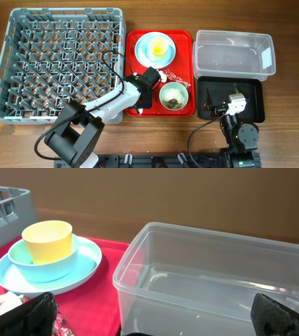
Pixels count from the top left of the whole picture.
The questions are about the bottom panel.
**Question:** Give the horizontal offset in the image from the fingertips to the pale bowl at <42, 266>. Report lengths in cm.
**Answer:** left 17.5 cm

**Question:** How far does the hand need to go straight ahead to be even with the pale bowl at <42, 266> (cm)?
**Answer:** around 19.1 cm

